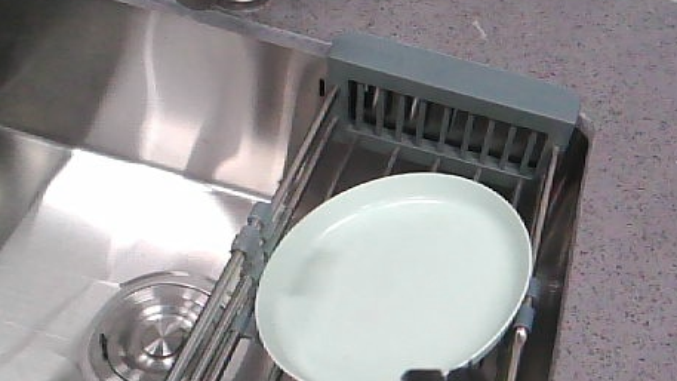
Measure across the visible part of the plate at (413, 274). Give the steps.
Actual span ~ 17.9 cm
Edge pixels: (261, 336), (525, 229)
Apparent span = sqrt((525 - 261)**2 + (336 - 229)**2) = 285 px
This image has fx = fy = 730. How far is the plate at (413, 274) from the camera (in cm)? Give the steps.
Depth = focal length * actual span / apparent span = 730 * 17.9 / 285 = 45.8 cm
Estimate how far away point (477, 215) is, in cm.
50.4
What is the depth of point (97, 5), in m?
0.579
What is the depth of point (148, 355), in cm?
60.8
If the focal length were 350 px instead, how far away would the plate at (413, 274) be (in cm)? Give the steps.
Depth = focal length * actual span / apparent span = 350 * 17.9 / 285 = 22.0 cm
